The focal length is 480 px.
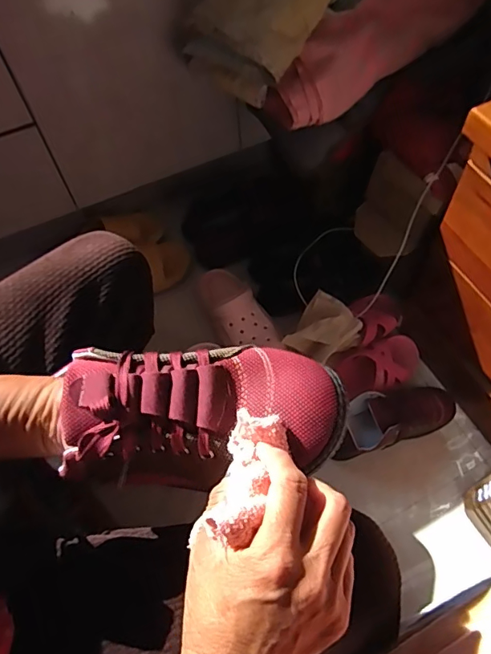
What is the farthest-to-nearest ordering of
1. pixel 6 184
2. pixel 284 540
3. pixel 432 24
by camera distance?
pixel 6 184 → pixel 432 24 → pixel 284 540

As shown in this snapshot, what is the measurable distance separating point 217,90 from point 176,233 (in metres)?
0.298

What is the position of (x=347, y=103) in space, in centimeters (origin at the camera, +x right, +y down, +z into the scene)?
(16.6, -35.5, 78.7)

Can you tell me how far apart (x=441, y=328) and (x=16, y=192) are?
854 millimetres

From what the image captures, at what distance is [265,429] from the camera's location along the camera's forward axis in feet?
0.928

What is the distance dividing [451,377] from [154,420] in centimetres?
76.2

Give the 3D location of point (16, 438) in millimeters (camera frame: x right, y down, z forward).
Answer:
(-152, 75, 328)

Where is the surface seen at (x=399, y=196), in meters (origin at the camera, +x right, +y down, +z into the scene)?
(0.266, -0.222, 0.827)

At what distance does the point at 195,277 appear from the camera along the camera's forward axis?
3.441 ft

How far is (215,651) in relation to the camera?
229 millimetres

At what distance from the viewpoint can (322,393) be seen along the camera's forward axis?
302 mm

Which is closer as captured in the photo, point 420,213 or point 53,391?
point 53,391

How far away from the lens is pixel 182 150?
1087mm

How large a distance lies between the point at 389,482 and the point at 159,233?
2.287 ft

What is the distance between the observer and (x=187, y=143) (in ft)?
3.529

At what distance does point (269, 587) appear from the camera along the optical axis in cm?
22.6

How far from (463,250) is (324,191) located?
368 millimetres

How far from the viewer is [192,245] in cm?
107.2

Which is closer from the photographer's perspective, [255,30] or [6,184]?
[255,30]

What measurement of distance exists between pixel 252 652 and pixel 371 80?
0.807m

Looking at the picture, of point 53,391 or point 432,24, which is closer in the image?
point 53,391

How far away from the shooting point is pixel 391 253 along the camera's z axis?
86.1 cm

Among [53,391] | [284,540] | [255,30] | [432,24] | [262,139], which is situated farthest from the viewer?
[262,139]
